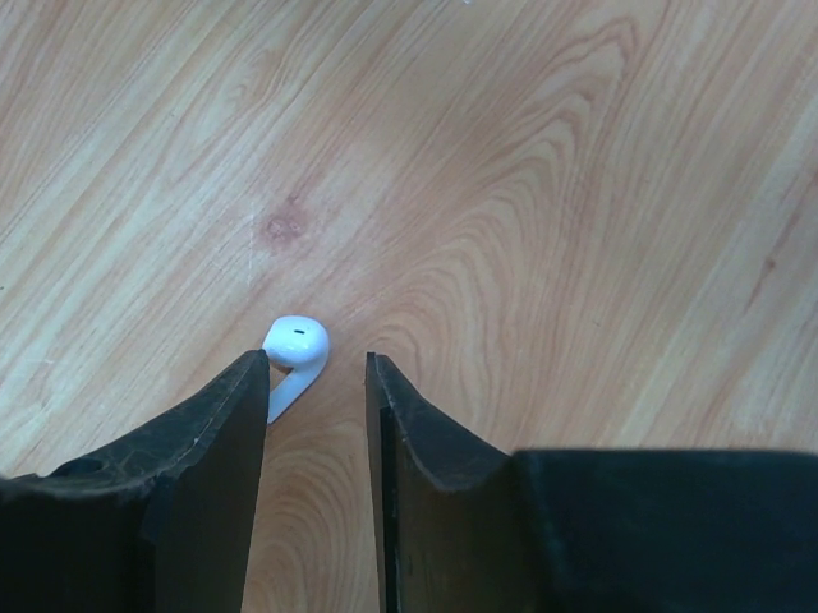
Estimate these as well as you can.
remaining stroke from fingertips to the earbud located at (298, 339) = 0.2in
